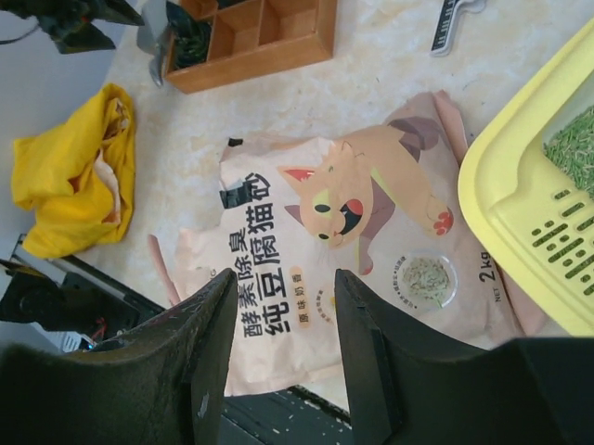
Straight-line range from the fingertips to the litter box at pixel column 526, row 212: 18.9 cm.
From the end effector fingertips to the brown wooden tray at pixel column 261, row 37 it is 42.9 cm.
